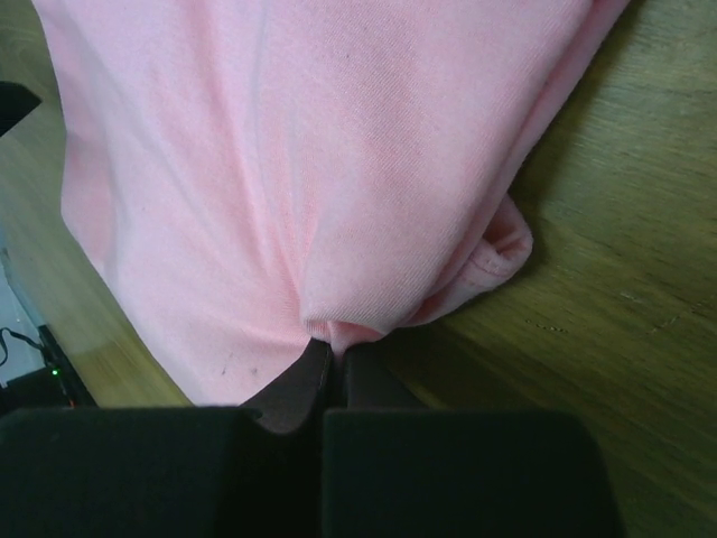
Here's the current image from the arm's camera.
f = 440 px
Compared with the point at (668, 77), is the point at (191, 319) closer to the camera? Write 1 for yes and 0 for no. 0
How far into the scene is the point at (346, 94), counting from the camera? 11 cm.
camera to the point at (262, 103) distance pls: 13 cm.
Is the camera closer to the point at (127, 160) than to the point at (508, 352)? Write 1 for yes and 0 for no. 0
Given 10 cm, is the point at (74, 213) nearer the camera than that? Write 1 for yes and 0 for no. 0
